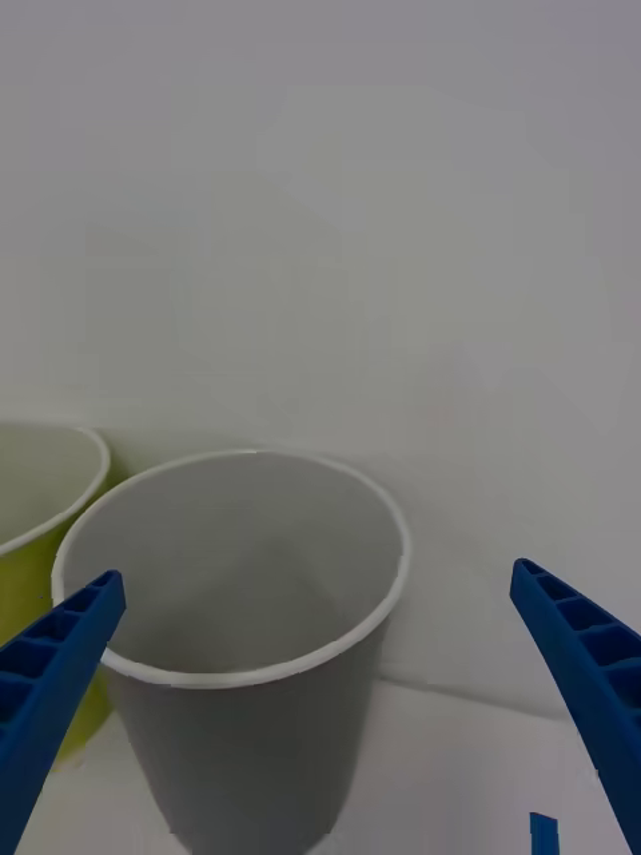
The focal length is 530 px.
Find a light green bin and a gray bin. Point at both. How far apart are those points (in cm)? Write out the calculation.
Light green bin: at (32, 535), depth ~ 31.7 cm
Gray bin: at (246, 695), depth ~ 23.7 cm
Difference across the image ~ 15.2 cm
Depth difference = 31.7 - 23.7 = 8.0 cm
Straight-line distance = sqrt(difference across the image**2 + depth difference**2) = sqrt(15.2**2 + 8.0**2) = 17.2 cm
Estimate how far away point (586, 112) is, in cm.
27.3
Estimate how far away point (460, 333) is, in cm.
33.3
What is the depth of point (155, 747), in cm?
28.8
